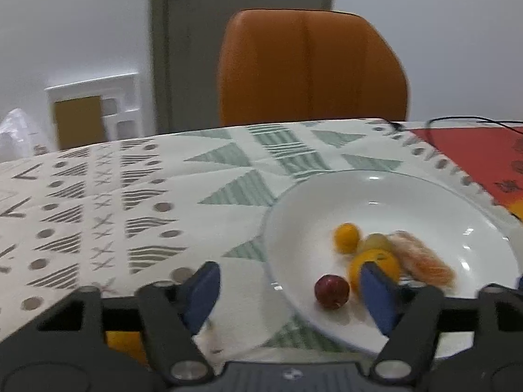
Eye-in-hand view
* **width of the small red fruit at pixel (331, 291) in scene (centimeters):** 2.4
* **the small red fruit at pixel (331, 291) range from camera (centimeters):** 22.1
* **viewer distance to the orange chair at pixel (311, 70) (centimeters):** 77.1
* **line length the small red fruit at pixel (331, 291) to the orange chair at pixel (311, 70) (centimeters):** 64.4
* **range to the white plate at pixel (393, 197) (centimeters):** 32.0
